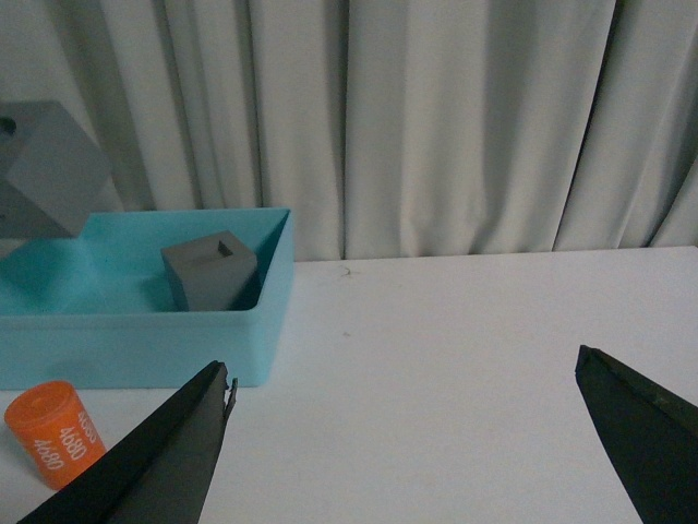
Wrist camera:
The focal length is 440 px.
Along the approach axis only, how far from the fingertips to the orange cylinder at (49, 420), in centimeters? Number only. 14.1
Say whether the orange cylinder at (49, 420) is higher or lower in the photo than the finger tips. lower
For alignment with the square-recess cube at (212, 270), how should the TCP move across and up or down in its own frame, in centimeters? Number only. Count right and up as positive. [-16.1, -17.3]
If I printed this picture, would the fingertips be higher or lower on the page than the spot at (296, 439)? higher
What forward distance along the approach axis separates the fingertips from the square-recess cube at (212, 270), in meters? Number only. 0.337
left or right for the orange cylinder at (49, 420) left
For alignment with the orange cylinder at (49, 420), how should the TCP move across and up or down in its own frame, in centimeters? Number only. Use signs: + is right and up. [-23.0, -18.7]
